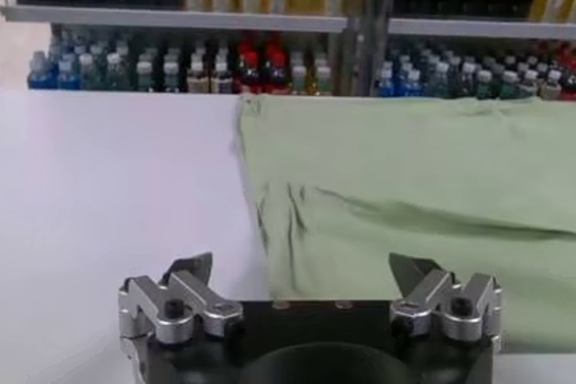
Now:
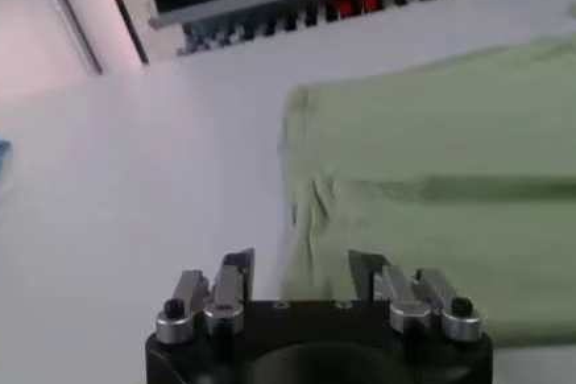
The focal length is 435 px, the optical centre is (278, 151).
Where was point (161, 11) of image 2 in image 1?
[22, 0]
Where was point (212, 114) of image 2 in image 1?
[24, 227]
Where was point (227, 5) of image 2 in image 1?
[111, 17]
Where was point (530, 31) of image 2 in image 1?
[508, 184]
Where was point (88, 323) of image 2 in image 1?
out of view
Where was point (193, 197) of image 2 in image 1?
out of view
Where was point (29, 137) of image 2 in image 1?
out of view
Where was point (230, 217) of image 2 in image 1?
out of view
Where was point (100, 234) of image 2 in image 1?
out of view
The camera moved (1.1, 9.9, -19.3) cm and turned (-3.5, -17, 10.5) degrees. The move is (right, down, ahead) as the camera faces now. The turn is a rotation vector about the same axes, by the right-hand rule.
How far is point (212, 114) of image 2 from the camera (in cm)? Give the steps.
Same point in image 1: (24, 227)
Lens distortion: small
Without the rotation = (24, 227) rotated by (3.5, 17, -10.5) degrees = (189, 222)
Disparity in y = 222 - 114 = 108 px
Pixels from centre = 222 - 151 = 71 px
Depth = (focal length * move down - pixels from centre * move ahead) / disparity = (435 * 9.9 - 71 * (-19.3)) / 108 = (4306.5 - (-1370.3)) / 108 = 5676.8 / 108 = 52.6 cm
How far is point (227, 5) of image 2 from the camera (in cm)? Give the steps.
Same point in image 1: (111, 17)
Lens distortion: small
Without the rotation = (111, 17) rotated by (3.5, 17, -10.5) degrees = (223, 18)
Disparity in y = 18 - 5 = 13 px
Pixels from centre = 18 - 151 = -133 px
Depth = (focal length * move down - pixels from centre * move ahead) / disparity = (435 * 9.9 - (-133) * (-19.3)) / 13 = (4306.5 - 2566.9) / 13 = 1739.6 / 13 = 133.8 cm
